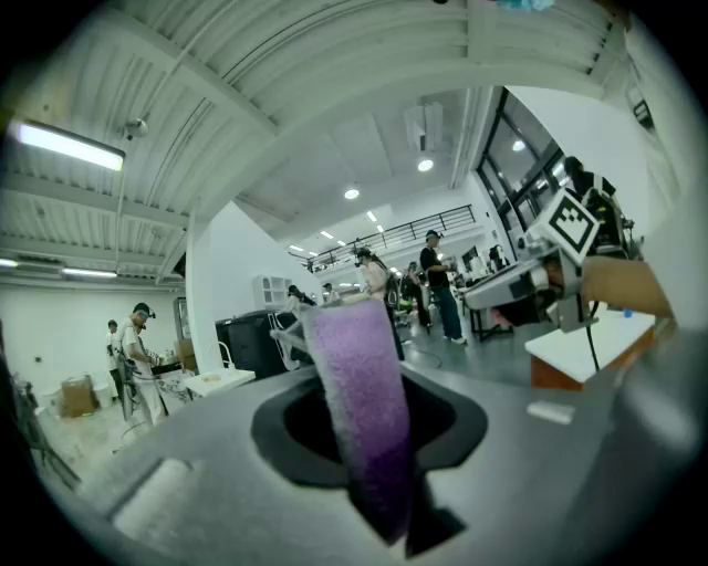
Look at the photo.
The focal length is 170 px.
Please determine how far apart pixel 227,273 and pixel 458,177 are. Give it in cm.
767.3 centimetres
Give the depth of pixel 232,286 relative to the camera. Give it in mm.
2628 millimetres
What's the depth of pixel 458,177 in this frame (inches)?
206.3 inches
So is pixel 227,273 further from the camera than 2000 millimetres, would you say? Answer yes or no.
Yes
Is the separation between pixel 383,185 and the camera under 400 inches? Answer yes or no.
Yes
